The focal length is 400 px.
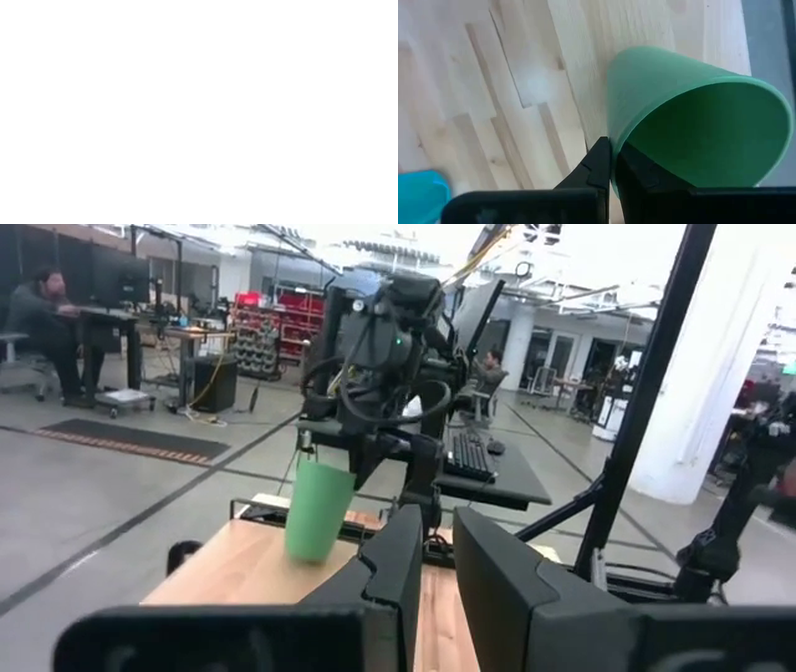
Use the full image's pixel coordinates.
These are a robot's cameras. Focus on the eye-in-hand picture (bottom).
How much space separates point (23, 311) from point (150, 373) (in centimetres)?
110.7

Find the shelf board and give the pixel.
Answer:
(251,560)

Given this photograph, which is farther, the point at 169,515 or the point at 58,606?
the point at 169,515

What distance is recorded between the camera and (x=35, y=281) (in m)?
3.54

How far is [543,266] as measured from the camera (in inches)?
181.59

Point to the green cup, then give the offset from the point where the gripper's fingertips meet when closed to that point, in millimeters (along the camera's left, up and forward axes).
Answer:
[314,510], offset (122, -56, 407)

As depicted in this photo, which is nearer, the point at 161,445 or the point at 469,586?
the point at 469,586

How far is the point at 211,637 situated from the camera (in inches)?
1.38

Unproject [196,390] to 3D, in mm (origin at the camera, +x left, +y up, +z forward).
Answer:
(2109, 623, 4106)

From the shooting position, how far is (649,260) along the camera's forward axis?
4356 millimetres

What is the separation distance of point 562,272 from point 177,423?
4.36 m

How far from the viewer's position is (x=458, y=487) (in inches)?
45.58

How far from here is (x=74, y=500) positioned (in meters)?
2.23

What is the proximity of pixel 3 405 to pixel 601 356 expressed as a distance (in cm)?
605.1

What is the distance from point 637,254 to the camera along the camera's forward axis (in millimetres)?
4358

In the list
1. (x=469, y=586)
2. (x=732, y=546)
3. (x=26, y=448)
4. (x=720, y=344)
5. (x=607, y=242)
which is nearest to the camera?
(x=469, y=586)

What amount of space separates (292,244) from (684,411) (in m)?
4.49

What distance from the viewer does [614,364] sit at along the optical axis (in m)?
4.93

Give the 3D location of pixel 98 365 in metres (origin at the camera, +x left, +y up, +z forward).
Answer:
(2.852, 0.818, 3.752)
